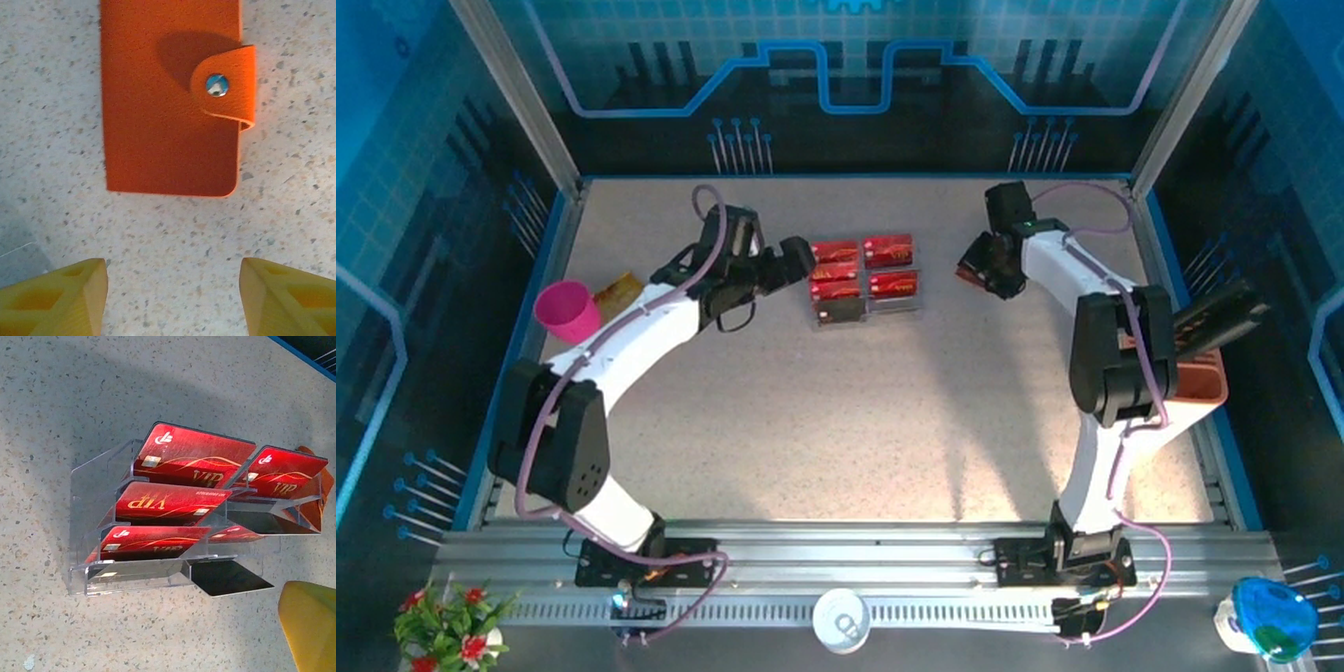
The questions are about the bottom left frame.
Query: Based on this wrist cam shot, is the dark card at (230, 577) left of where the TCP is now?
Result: No
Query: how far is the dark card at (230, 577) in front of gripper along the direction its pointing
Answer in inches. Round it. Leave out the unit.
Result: 6
